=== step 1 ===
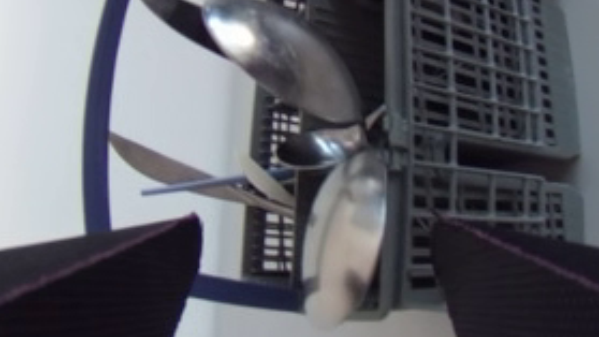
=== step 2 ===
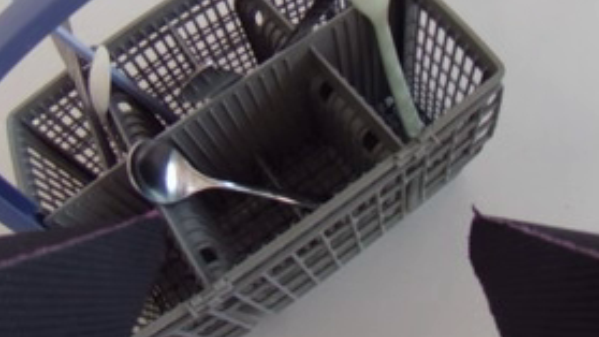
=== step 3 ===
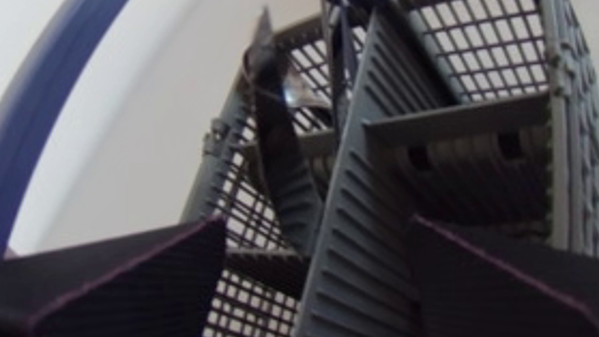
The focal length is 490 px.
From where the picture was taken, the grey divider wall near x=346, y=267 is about 0.159 m away.
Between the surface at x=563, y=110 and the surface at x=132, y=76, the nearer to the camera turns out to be the surface at x=563, y=110.
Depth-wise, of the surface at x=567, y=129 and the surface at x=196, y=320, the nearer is the surface at x=196, y=320.
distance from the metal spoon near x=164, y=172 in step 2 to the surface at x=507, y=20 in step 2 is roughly 0.286 m
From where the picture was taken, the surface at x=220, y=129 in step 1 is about 0.808 m away.
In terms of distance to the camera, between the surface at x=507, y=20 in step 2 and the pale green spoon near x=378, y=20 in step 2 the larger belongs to the surface at x=507, y=20 in step 2.
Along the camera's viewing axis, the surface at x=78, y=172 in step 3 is 0.605 m out.
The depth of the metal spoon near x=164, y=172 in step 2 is 0.208 m.
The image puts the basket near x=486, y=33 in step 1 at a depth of 0.178 m.
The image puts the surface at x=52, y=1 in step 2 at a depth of 0.124 m.
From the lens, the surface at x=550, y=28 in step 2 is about 0.336 m away.
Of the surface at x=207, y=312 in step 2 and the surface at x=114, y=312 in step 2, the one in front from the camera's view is the surface at x=114, y=312 in step 2.
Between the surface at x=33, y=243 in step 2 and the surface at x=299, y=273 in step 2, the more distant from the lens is the surface at x=299, y=273 in step 2.
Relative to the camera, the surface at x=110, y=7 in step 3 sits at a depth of 0.104 m.
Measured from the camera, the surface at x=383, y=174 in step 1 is 0.152 m away.
